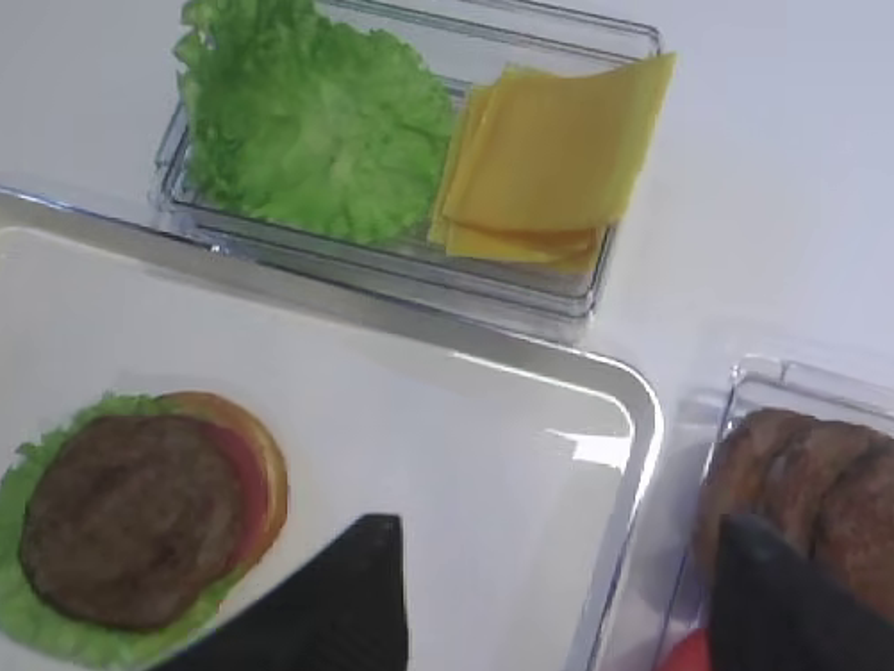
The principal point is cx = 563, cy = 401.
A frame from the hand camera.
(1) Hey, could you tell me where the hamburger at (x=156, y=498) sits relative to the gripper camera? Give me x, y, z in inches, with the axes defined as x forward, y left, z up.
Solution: (14.3, 6.6, -1.6)
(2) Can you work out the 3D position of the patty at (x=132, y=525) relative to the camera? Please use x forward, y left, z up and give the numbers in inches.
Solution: (14.3, 7.0, -2.0)
